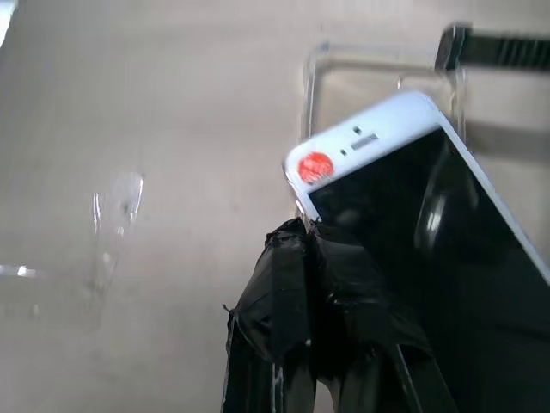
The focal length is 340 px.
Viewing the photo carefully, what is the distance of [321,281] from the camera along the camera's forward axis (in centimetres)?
6.8

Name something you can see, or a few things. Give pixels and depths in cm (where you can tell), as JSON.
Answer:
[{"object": "clear plastic phone case", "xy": [343, 76]}, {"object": "red sticker", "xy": [313, 166], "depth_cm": 11.2}]

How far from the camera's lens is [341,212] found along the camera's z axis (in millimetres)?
108

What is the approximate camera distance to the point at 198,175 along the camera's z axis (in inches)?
4.76

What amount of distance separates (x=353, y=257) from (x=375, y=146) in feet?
0.18

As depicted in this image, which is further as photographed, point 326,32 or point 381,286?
point 326,32

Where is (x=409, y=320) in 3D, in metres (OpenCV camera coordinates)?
(0.025, 0.020, 0.061)

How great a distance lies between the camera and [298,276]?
0.07 meters

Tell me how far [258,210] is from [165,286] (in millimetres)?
40

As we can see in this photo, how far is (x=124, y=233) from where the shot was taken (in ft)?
0.38

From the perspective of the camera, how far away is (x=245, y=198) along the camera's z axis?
11.9 cm

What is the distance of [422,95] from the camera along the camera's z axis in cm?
11.6

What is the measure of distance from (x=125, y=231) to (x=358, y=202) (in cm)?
7.9

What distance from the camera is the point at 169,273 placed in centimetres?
11.4

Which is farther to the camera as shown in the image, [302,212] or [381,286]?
[302,212]

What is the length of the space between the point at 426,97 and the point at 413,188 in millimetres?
33

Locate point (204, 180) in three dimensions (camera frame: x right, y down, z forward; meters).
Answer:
(-0.023, -0.009, 0.121)
